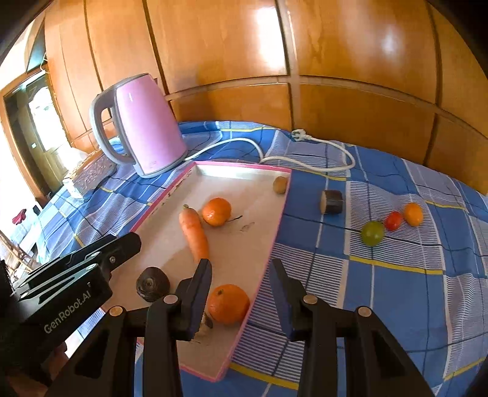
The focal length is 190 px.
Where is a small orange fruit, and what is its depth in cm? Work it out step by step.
Location: (216, 213)
Opposite edges: (206, 222), (227, 201)
Apparent size = sqrt((227 - 206)^2 + (222 - 201)^2) = 30 px
True size ≈ 3.8 cm
Depth = focal length * true size / apparent size = 190 * 3.8 / 30 = 24.1 cm
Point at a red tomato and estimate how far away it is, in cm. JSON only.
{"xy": [393, 219], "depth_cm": 19.5}
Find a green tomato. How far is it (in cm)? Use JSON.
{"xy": [373, 231], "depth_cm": 18.6}
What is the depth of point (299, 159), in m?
0.333
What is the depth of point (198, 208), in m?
0.291
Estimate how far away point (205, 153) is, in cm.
43.0
